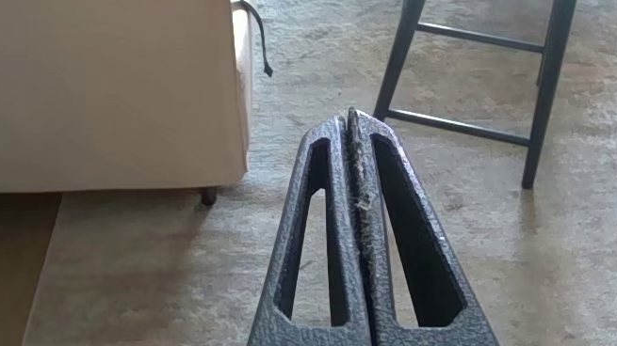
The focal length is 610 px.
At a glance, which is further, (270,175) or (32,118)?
(270,175)

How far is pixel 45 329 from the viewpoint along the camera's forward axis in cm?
117.4

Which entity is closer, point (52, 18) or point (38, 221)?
point (52, 18)

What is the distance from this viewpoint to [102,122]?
106.2 centimetres

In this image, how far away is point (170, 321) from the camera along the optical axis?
118.7 cm

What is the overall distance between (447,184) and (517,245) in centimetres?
20.6

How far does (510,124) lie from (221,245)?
30.74 inches

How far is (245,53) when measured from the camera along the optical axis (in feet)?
3.68

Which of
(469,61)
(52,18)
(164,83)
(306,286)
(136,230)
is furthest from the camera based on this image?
(469,61)

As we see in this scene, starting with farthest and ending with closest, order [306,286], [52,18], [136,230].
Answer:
[136,230]
[306,286]
[52,18]

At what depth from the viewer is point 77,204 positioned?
1.36 metres

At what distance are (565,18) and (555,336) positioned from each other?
0.60m

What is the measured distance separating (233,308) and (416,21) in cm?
68.0

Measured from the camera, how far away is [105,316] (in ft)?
3.91

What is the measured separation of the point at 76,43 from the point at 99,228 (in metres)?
0.52

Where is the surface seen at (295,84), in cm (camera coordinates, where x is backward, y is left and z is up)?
(-160.9, 3.9, 23.6)

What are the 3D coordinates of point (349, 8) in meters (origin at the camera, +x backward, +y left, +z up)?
(-1.817, -0.121, 0.494)

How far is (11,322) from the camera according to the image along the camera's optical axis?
1.19 meters

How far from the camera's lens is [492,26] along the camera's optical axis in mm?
1774

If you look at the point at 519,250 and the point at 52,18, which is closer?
the point at 52,18

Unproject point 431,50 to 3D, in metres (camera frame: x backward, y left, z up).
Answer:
(-1.704, -0.344, 0.345)

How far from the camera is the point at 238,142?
112.7 centimetres

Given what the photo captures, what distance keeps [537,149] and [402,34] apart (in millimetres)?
396
